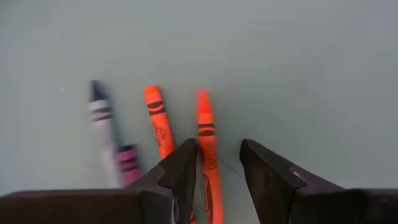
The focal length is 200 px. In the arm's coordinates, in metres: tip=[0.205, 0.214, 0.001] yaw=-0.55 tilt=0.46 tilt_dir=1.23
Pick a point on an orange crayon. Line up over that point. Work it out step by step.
Orange crayon: at (208, 155)
Going straight down, the gripper lands at: (219, 148)
Gap right in the picture ~ -0.006 m
Gap up in the picture ~ -0.004 m
Picture right, in the arm's axes = (cos(yaw), sin(yaw)) = (cos(-0.55), sin(-0.55)) = (0.853, -0.523)
Picture up, in the arm's axes = (-sin(yaw), cos(yaw)) = (0.523, 0.853)
Move = gap right * picture right + gap up * picture up = -0.006 * (0.853, -0.523) + (-0.004) * (0.523, 0.853) = (-0.007, 0.000) m
Goal = tip + move = (0.205, 0.214) + (-0.007, 0.000) = (0.198, 0.214) m
Length of the move = sqrt((-0.007)**2 + 0.000**2) = 0.007 m
Lined up already (within 0.02 m)? 0.007 < 0.02, so yes
